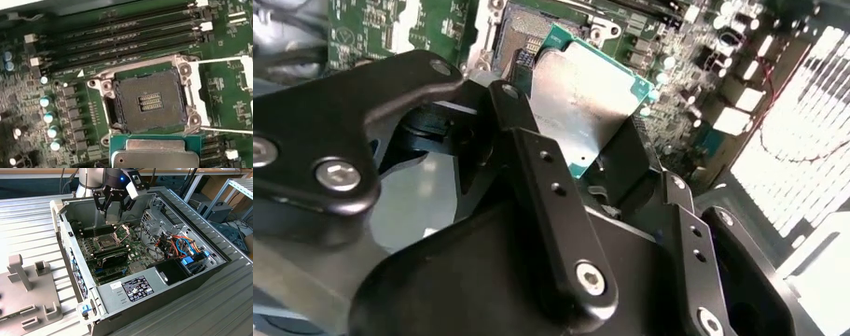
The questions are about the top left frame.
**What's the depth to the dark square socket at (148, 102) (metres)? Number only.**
0.284

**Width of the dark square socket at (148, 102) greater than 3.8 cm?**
Yep

